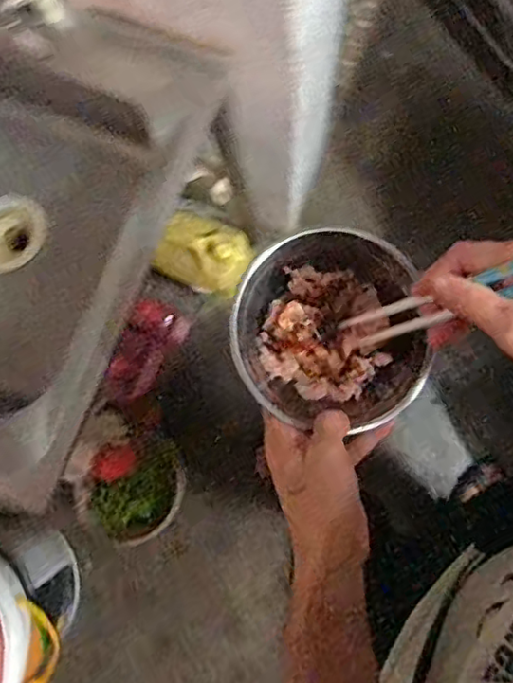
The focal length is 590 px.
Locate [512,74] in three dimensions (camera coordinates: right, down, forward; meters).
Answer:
(0.763, -0.794, 1.566)

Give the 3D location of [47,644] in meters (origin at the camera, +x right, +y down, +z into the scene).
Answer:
(-0.367, 0.523, 1.258)

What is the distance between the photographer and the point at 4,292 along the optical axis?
937 mm

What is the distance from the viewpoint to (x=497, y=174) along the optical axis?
177.5 cm

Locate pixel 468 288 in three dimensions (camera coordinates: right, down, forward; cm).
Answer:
(13.6, -3.6, 36.5)

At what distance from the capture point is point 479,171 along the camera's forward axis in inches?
71.26

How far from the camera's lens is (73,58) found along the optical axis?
726 millimetres

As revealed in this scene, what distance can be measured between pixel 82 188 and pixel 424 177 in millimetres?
1338

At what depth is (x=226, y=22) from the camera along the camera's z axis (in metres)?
0.608

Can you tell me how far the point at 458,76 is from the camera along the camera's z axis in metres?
1.664

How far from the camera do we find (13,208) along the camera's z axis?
89.5cm

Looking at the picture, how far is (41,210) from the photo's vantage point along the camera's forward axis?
2.963ft

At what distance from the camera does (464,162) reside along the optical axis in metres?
1.822
